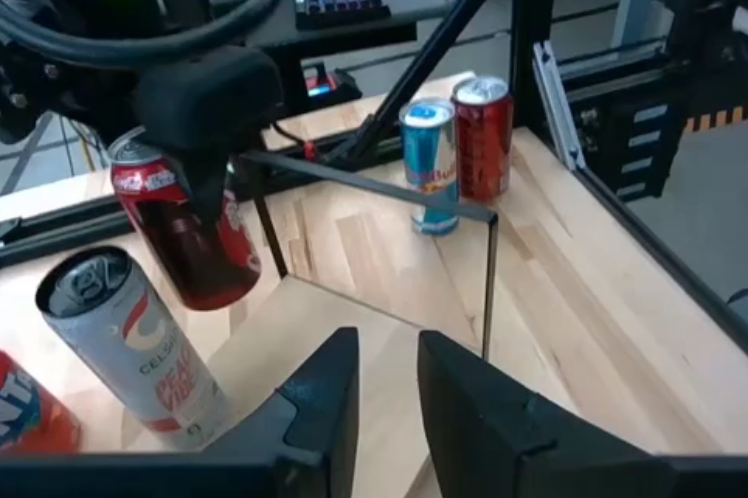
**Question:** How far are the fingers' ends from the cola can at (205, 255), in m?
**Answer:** That's about 0.241m.

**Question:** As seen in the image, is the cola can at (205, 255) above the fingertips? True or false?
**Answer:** True.

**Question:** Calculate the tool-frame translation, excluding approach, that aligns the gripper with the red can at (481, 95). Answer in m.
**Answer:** You'd move 0.124m right and 0.042m up.

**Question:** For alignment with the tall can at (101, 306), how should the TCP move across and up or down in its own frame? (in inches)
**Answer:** Go 5.4in left and 2.2in down.

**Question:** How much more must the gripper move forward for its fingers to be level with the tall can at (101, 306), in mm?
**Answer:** About 142mm.

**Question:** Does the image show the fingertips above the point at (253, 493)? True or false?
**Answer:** True.

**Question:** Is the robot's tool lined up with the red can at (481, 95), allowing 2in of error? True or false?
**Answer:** false

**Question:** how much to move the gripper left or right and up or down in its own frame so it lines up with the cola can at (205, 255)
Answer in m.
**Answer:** The gripper should go 0.100m left and 0.052m down.

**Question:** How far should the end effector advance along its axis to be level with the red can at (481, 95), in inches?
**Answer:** About 16.6in, forward only.

